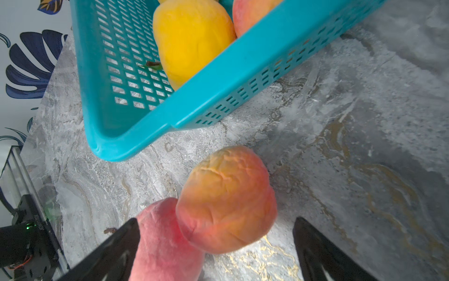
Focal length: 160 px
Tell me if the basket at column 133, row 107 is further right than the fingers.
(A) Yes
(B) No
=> B
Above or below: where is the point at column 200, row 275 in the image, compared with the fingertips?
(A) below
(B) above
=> A
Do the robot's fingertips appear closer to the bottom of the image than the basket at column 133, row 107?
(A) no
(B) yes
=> B
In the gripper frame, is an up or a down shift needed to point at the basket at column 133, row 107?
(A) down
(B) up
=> B
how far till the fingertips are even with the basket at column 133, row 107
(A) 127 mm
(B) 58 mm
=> B
